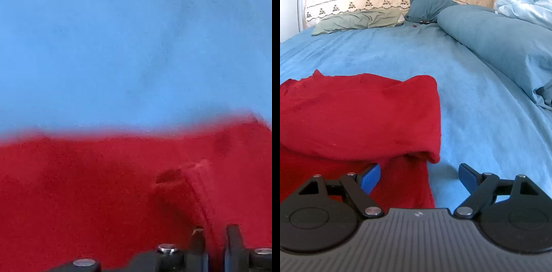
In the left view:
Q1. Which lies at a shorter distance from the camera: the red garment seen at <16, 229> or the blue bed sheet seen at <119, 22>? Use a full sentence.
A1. Between the red garment seen at <16, 229> and the blue bed sheet seen at <119, 22>, the one closer to the camera is the red garment.

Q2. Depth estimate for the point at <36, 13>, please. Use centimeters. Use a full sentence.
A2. The distance between the lens and the point at <36, 13> is 33.8 centimeters.

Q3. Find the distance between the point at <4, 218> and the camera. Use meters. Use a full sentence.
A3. From where the picture was taken, the point at <4, 218> is about 0.184 meters away.

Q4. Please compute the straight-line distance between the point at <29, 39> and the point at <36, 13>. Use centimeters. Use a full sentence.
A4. The 3D distance between the point at <29, 39> and the point at <36, 13> comes to 4.8 centimeters.

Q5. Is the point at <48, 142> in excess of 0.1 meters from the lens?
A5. Yes.

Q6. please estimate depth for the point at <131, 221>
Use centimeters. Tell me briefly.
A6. The point at <131, 221> is at a depth of 18.9 centimeters.

